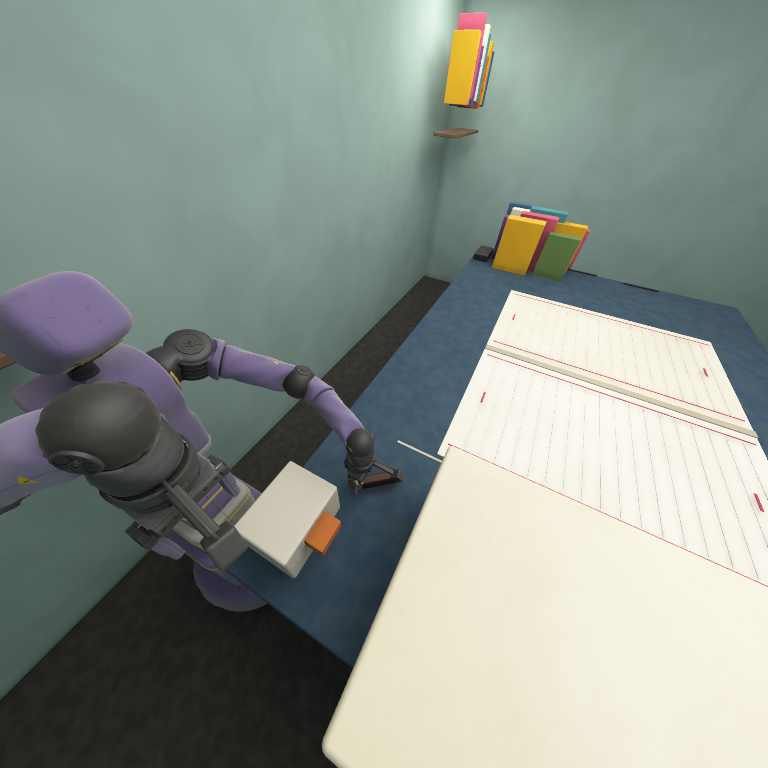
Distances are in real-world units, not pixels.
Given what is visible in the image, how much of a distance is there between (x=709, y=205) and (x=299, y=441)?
3400mm

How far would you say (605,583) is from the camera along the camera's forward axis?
463 mm

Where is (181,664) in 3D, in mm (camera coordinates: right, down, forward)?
(-773, 1070, 1094)

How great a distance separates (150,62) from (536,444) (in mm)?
1577

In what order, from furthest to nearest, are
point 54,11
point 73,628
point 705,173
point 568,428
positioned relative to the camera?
point 705,173 → point 73,628 → point 568,428 → point 54,11

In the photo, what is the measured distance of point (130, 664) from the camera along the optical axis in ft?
3.57

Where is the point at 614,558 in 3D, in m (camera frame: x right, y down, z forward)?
(0.394, 0.298, 0.489)

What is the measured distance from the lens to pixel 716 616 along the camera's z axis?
0.44 meters

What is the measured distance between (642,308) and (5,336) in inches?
94.48

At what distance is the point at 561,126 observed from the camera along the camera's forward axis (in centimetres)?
222.2

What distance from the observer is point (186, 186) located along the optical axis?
94.5 cm

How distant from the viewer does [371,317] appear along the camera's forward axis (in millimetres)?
2602

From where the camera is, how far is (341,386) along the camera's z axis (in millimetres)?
2150

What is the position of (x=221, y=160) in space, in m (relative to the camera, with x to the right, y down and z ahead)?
(-0.573, -0.788, 1.011)

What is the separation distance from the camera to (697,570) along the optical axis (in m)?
0.48

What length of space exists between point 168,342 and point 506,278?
1882 mm

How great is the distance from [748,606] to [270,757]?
139.6cm

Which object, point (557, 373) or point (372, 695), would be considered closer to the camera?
point (372, 695)

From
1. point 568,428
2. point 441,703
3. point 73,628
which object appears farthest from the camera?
point 73,628

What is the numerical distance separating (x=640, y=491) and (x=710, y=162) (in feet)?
8.68

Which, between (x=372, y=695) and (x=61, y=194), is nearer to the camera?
(x=372, y=695)

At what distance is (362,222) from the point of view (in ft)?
6.31

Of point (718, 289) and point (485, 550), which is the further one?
point (718, 289)
